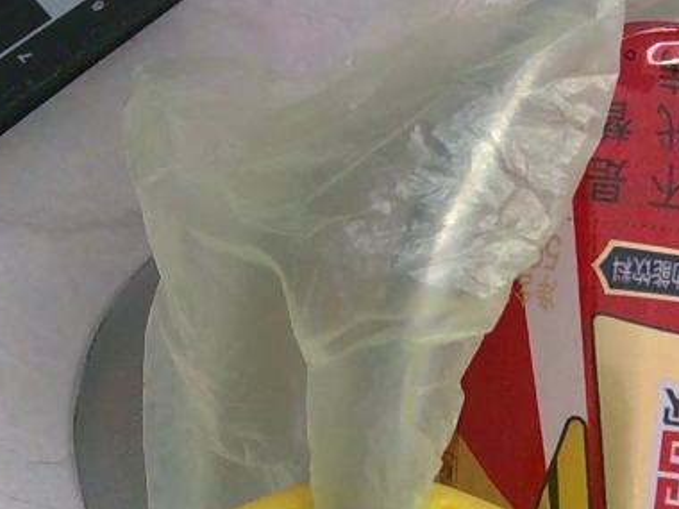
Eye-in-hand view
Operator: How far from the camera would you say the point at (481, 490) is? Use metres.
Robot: 0.105
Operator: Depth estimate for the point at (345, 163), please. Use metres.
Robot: 0.089
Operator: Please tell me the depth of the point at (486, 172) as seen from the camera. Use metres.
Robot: 0.083
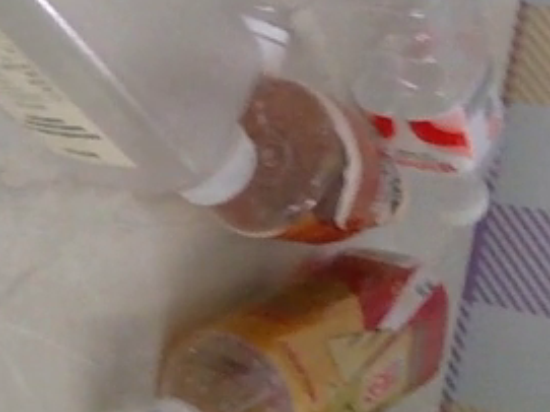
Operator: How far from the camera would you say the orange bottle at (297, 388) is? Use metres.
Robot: 0.283
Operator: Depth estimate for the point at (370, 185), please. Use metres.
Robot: 0.303
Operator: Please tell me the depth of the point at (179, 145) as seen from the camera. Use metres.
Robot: 0.215
